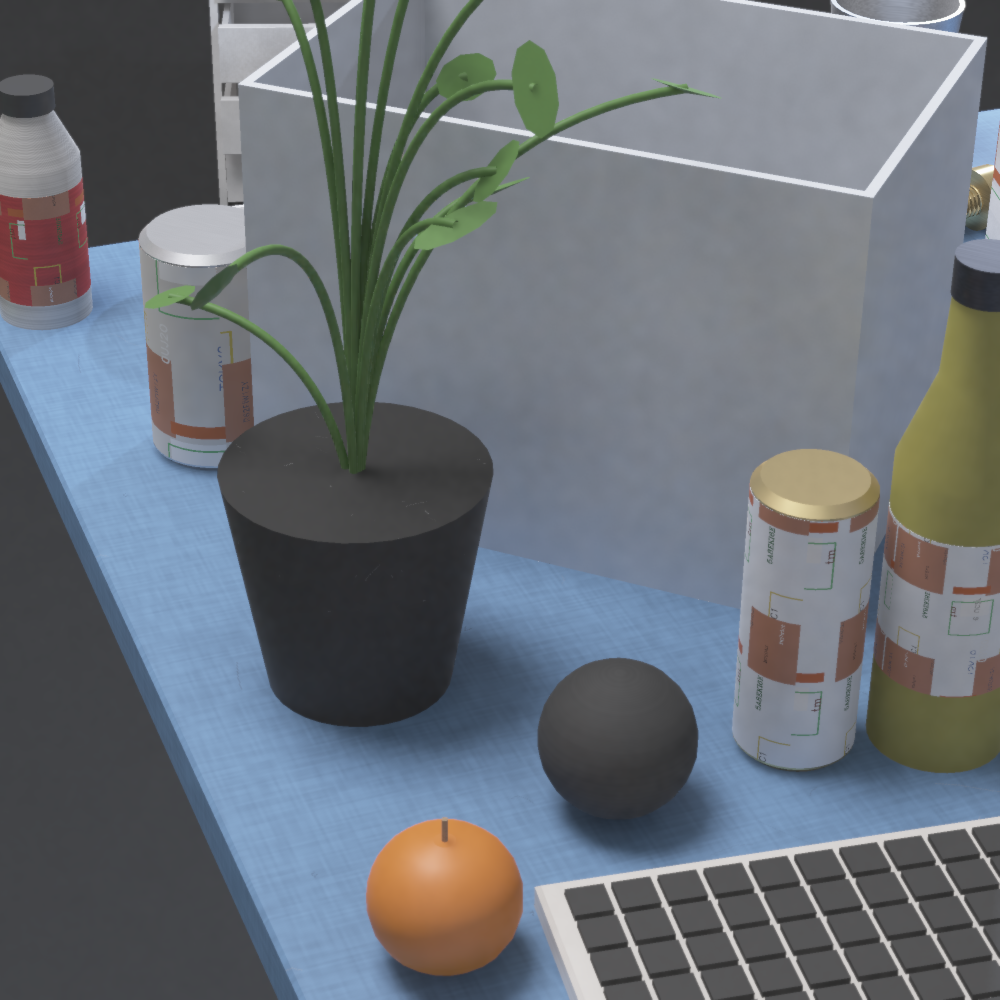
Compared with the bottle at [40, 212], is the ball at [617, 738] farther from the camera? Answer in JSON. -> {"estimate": false}
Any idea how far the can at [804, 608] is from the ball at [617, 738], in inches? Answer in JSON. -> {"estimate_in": 4}
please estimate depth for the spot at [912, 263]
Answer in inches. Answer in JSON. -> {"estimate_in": 46}
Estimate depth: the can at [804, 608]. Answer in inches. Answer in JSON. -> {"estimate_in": 41}
